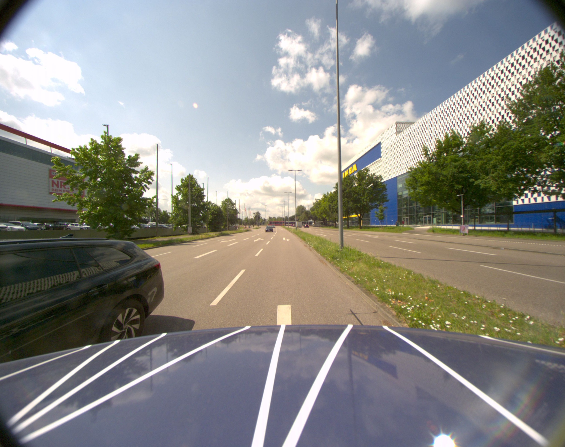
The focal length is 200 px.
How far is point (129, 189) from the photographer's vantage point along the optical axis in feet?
64.7

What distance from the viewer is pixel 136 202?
721 inches

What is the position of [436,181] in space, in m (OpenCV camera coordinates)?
(19.40, -5.61, 25.22)

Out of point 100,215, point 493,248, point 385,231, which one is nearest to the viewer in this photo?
point 493,248

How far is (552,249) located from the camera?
12.0 metres

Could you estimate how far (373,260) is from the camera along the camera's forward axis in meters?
7.42

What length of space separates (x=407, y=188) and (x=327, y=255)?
3264cm

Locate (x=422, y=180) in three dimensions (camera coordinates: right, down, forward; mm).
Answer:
(18411, -5950, 26247)

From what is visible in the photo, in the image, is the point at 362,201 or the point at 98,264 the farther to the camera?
the point at 362,201

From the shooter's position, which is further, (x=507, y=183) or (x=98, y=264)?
(x=507, y=183)

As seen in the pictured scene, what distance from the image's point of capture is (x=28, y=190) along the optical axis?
2293 inches

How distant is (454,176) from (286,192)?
46.7 metres

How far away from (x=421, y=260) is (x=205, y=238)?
2307 centimetres

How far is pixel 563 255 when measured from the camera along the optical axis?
10.1 m

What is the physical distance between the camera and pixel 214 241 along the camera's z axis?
21582 mm

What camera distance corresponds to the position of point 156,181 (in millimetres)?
23711

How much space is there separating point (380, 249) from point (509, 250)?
8071 millimetres

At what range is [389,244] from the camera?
1518 centimetres

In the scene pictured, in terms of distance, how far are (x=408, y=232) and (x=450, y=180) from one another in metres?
9.13

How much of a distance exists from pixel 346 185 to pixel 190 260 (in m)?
45.4

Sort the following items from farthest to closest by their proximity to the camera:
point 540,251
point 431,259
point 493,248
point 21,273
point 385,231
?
1. point 385,231
2. point 493,248
3. point 540,251
4. point 431,259
5. point 21,273

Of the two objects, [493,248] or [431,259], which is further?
[493,248]

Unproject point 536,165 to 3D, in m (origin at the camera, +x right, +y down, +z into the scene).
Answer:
(20.60, -4.86, 16.14)
